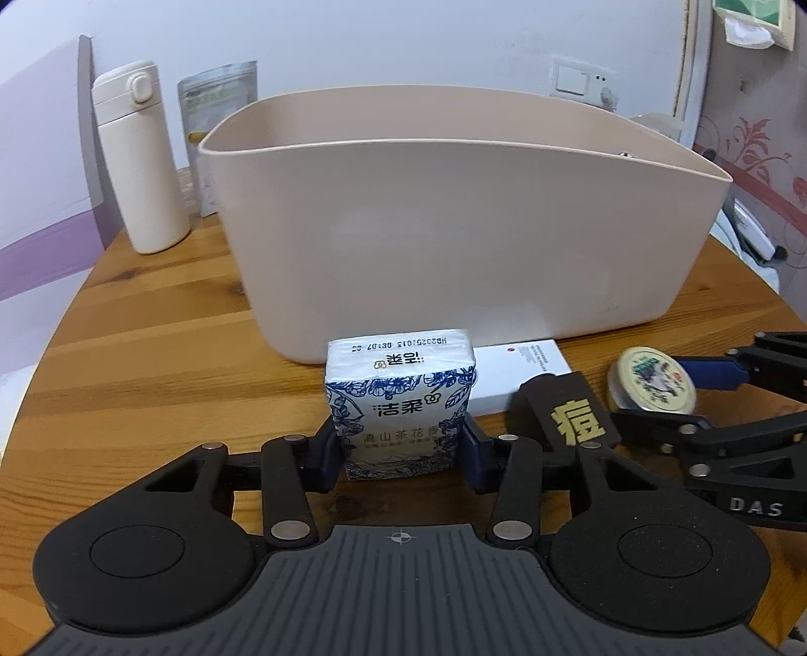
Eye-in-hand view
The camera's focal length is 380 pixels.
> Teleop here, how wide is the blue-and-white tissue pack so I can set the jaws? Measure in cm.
4.4
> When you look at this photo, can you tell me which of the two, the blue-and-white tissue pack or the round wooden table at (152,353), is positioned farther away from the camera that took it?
round wooden table
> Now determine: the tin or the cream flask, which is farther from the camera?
cream flask
